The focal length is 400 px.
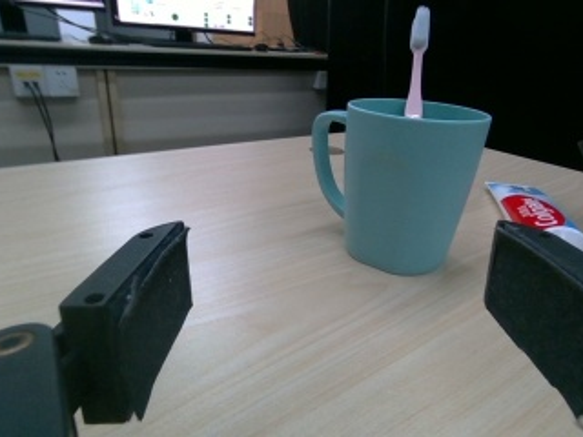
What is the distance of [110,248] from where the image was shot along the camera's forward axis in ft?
0.886

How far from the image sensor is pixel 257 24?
6.411 feet

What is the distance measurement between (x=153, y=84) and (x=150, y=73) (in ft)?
0.120

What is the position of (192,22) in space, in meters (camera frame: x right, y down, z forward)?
(-0.405, -0.802, 1.620)

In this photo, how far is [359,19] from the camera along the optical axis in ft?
4.479

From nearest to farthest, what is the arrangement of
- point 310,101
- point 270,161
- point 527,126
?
point 270,161
point 527,126
point 310,101

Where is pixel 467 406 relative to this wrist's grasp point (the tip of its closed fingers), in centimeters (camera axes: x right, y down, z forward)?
(6.2, 7.1, 4.9)

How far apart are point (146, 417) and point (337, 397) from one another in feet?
0.250

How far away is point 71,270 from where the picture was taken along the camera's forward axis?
243mm

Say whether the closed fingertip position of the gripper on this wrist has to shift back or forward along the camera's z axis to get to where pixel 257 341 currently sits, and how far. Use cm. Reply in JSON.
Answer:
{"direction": "forward", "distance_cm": 8.0}

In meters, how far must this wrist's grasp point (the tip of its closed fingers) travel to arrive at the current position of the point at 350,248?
0.162

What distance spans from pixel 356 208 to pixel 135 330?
19.8 cm

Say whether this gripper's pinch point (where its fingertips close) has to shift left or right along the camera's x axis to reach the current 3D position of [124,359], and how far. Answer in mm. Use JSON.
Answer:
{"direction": "left", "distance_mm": 40}

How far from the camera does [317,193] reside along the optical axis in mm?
389

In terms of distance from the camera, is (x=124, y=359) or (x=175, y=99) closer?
(x=124, y=359)

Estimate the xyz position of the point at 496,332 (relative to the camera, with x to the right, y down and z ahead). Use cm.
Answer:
(10.9, 6.0, 20.6)

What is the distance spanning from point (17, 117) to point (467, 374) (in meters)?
1.382

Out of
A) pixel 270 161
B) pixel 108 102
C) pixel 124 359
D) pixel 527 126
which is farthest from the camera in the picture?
pixel 108 102

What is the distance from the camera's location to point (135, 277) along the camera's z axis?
0.242 feet

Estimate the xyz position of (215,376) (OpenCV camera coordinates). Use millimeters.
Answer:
(-33, 69, 173)

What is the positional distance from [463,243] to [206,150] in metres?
0.335

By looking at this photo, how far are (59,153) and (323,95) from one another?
1099 millimetres

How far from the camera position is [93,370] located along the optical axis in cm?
6.6

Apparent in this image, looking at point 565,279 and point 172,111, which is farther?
point 172,111

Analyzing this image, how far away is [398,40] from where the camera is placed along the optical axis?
144.5 cm

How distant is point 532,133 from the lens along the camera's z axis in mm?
1209
